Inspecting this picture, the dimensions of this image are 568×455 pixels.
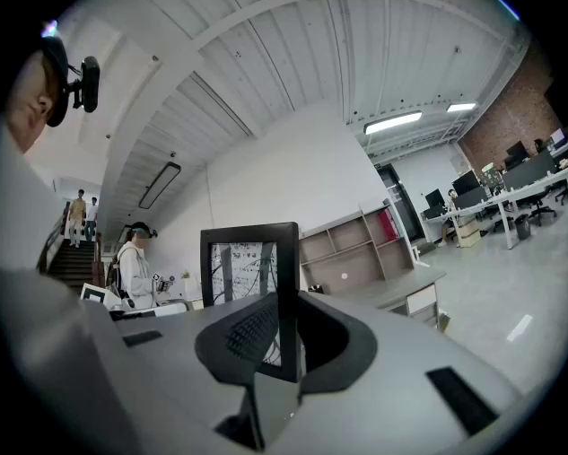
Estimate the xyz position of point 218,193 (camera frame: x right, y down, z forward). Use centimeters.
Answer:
(-89.4, -46.4, 172.0)

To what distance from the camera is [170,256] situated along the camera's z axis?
201.4cm

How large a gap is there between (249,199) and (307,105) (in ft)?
4.902

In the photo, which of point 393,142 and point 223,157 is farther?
point 393,142

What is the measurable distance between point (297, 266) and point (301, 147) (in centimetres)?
157.5

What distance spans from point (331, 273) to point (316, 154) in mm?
1183

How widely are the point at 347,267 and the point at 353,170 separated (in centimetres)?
89.8

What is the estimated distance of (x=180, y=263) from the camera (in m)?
1.864

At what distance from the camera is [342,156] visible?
1205 mm

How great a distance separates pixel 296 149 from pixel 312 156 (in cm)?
22.1

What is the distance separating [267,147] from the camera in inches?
60.56

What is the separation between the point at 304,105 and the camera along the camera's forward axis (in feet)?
4.761

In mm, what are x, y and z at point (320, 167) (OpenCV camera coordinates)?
(368, -605, 1269)

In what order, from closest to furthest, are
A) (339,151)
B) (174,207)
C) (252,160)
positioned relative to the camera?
1. (339,151)
2. (252,160)
3. (174,207)

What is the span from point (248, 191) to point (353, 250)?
1275mm

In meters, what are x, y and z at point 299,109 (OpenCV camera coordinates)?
(0.199, -1.594, 1.473)

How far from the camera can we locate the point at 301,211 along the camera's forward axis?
1.279 metres

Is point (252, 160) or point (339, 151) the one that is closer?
point (339, 151)

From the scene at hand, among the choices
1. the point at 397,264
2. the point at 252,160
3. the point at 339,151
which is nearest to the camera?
the point at 397,264

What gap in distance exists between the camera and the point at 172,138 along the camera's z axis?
1.289m

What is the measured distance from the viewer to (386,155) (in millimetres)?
3237

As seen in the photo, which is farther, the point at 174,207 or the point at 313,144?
the point at 174,207

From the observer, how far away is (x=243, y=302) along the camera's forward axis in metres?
0.084
